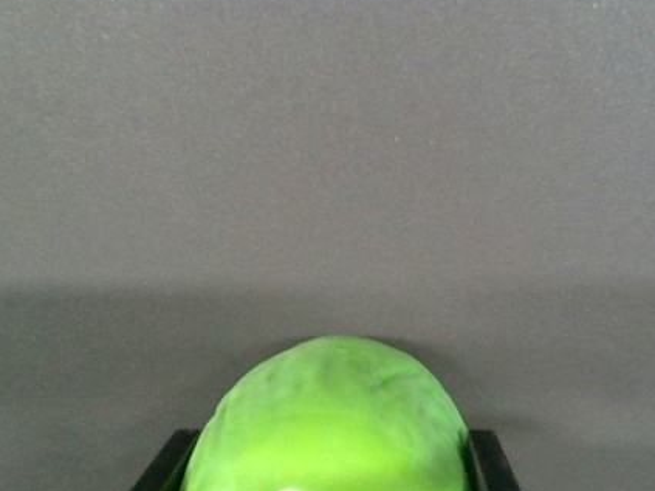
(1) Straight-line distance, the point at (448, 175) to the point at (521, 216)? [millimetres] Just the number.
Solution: 23
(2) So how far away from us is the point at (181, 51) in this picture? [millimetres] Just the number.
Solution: 161
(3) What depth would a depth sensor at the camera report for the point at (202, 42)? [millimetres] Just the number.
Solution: 161
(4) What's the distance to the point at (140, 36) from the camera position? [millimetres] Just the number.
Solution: 161
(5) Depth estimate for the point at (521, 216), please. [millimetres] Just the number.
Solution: 163
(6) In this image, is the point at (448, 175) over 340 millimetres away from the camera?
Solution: no
